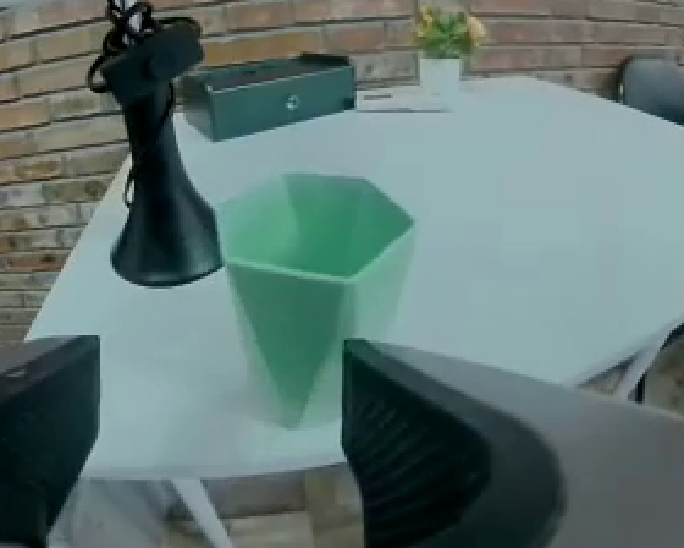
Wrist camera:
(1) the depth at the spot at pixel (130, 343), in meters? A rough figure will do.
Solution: Looks like 0.19 m.
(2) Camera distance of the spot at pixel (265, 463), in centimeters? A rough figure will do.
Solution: 16 cm, roughly.
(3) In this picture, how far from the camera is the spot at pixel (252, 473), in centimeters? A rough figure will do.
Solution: About 16 cm from the camera.
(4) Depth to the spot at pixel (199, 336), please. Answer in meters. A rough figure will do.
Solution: Maybe 0.21 m.
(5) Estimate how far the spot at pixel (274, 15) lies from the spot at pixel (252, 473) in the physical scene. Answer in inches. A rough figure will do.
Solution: I'd say 26 in.
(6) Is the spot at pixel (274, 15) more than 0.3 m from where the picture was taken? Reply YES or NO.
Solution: YES
